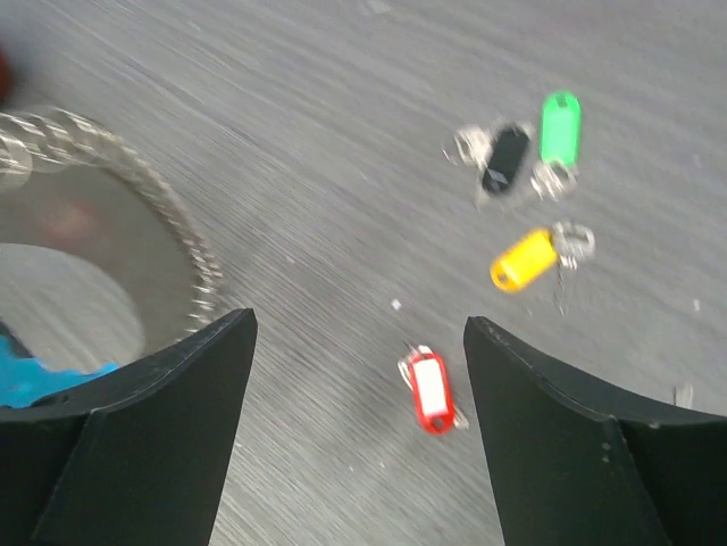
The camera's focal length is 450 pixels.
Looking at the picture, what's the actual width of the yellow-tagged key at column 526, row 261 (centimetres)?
2.4 centimetres
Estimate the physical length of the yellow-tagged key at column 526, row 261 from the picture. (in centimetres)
4.2 centimetres
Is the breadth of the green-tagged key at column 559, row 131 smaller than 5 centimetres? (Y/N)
Y
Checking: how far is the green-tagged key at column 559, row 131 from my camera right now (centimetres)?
28.2 centimetres
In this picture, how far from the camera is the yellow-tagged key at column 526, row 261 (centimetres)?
27.0 centimetres
